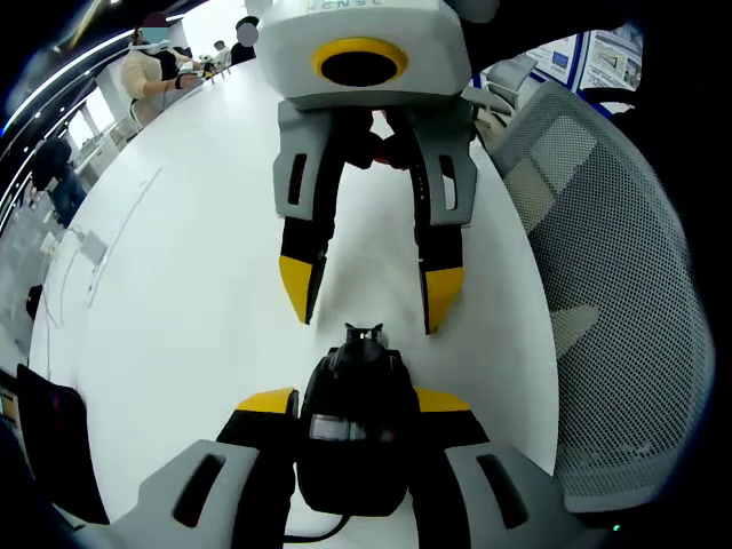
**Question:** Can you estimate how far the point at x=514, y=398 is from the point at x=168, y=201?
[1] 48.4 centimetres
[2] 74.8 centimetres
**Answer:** 1

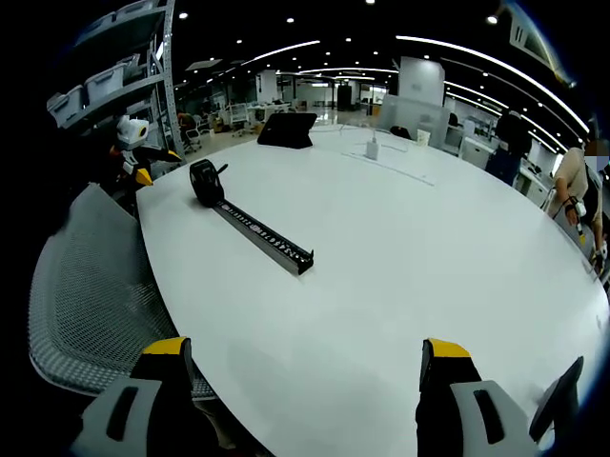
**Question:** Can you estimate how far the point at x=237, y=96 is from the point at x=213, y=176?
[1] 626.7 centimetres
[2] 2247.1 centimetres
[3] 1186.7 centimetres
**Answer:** 1

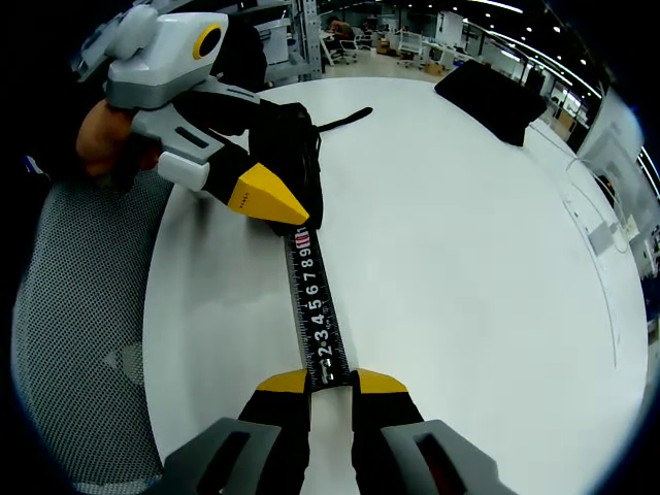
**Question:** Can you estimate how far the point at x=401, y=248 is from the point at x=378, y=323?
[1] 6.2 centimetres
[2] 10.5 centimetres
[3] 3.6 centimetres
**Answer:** 1

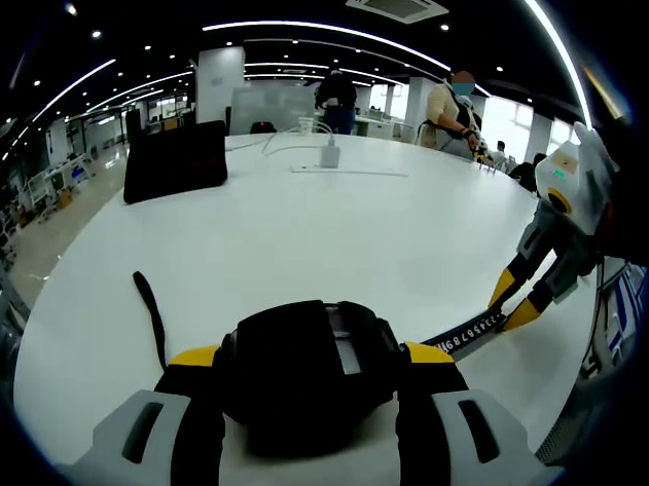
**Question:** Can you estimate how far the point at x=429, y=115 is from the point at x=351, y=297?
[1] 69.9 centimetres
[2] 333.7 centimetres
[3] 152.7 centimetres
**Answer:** 3

